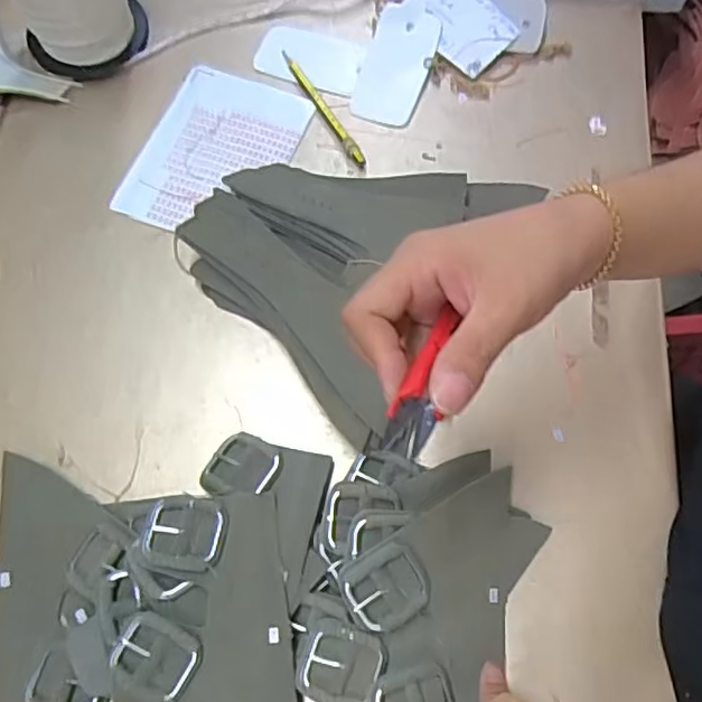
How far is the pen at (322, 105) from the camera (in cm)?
53.4
